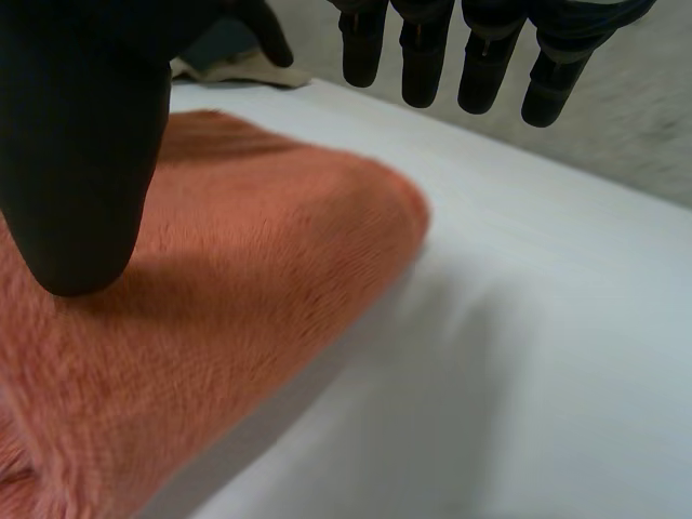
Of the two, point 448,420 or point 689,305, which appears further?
point 689,305

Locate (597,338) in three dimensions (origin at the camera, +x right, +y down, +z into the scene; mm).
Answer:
(135, 44, 223)

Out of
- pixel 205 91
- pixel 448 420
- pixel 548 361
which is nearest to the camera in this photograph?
pixel 448 420

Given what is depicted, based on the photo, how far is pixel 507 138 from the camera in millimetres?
586

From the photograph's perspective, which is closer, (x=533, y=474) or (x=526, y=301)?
(x=533, y=474)

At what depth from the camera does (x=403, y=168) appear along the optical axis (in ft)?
1.31

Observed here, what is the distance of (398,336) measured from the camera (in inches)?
7.71

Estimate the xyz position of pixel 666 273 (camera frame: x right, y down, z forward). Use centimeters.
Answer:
(24.1, 1.3, 31.3)

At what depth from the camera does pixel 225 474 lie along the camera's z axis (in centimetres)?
12.9

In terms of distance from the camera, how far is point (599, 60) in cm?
49.4

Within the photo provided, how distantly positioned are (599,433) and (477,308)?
0.08 meters

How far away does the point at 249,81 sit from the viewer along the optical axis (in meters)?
0.57

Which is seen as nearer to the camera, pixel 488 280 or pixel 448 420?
pixel 448 420

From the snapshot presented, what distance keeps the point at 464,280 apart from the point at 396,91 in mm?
496

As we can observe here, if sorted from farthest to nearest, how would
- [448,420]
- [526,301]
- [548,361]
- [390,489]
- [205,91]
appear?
[205,91] → [526,301] → [548,361] → [448,420] → [390,489]

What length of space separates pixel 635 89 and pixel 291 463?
55.8cm

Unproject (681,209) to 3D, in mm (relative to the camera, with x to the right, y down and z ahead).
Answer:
(388, -54, 482)

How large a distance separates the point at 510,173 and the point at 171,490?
43.6 cm

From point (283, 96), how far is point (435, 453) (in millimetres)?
510

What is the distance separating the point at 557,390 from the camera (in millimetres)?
185

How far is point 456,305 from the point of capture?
0.23m

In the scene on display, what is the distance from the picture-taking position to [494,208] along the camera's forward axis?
1.173 feet

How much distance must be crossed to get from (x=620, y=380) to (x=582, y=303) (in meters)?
0.06
